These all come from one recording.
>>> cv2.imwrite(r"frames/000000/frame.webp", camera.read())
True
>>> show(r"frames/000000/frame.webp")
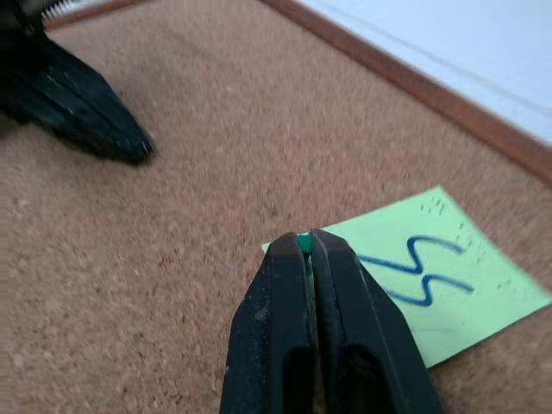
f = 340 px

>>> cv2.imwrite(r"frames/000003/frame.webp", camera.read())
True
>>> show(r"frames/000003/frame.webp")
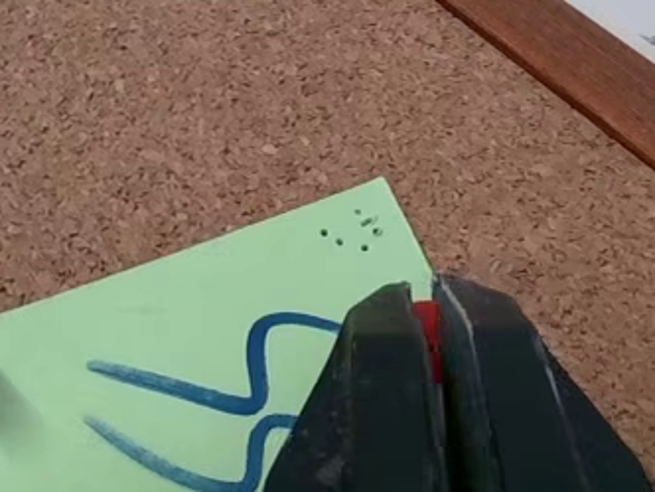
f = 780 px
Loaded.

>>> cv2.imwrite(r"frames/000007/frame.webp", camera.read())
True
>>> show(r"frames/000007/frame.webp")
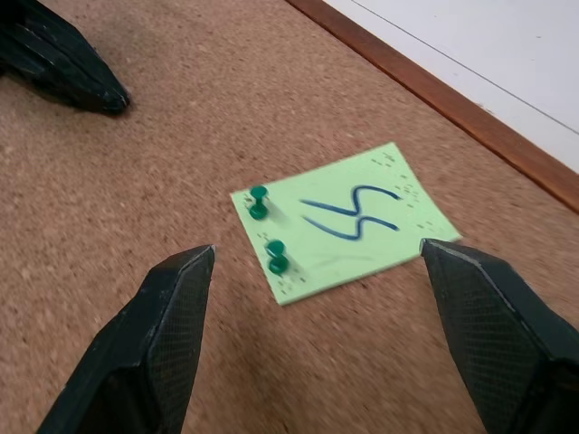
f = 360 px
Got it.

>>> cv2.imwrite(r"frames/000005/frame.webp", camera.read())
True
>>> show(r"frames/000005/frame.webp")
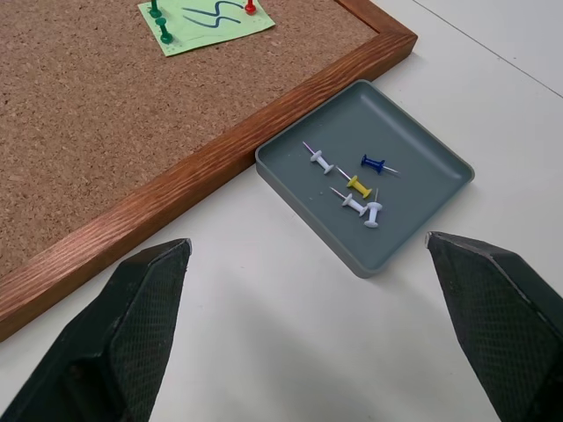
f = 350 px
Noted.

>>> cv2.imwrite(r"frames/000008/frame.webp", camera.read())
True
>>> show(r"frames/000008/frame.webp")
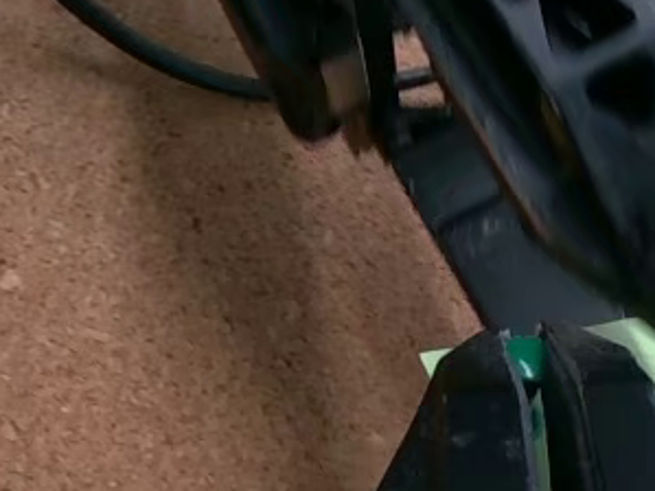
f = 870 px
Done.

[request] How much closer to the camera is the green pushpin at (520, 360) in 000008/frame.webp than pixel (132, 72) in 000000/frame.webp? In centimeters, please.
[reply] 11
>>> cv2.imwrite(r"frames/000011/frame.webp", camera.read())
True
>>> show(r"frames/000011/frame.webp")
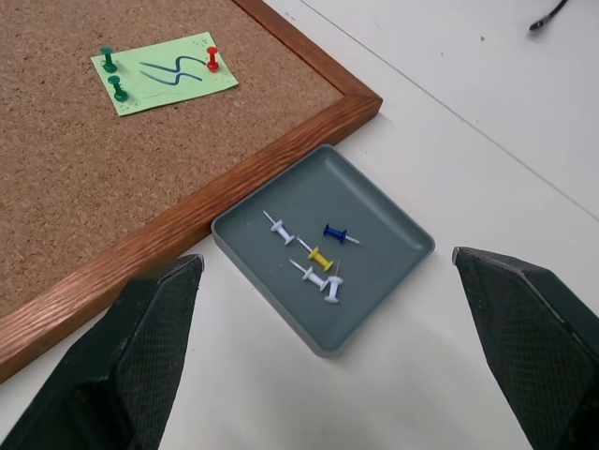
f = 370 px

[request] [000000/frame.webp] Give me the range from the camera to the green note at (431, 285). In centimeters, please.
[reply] 11
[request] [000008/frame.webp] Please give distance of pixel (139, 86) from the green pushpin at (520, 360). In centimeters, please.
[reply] 15
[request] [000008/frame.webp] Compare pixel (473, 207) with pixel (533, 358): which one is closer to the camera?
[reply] pixel (533, 358)
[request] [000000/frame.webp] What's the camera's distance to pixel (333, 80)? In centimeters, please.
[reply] 18
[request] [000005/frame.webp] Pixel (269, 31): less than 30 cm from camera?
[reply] yes
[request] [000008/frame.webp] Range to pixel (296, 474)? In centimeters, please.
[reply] 18
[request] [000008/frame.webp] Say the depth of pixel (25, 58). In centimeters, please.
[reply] 20
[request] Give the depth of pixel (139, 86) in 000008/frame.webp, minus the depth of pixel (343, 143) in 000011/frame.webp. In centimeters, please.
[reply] -3
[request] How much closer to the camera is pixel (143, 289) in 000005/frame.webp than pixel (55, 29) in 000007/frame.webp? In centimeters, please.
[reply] 9
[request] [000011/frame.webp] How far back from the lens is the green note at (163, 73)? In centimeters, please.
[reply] 23
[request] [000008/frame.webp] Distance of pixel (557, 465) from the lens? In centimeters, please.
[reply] 8
